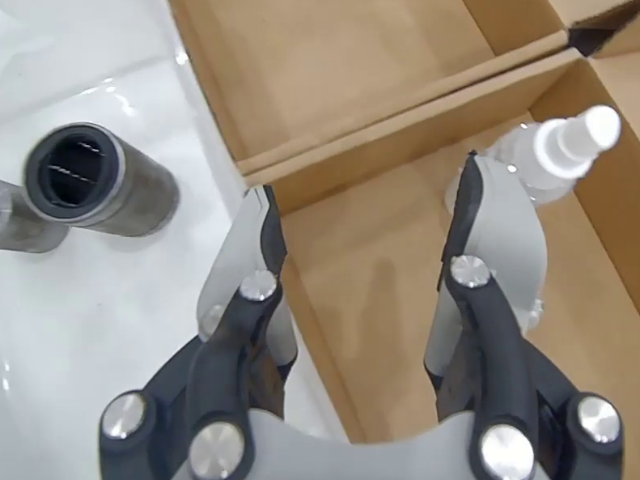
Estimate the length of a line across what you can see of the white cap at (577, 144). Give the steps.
True size ≈ 3.2 cm
Endpoints: (538, 157), (621, 131)
Size in pixels = √((621 − 538)² + (157 − 131)²) = 87 px
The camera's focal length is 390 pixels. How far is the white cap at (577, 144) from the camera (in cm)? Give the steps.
Depth = focal length × true size ÷ size in pixels = 390 × 3.2 ÷ 87 = 14.3 cm
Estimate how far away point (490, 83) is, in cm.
21.8
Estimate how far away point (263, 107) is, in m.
0.27
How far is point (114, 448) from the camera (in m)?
0.06
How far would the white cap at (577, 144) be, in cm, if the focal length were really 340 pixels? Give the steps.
Depth = focal length × true size ÷ size in pixels = 340 × 3.2 ÷ 87 = 12.5 cm
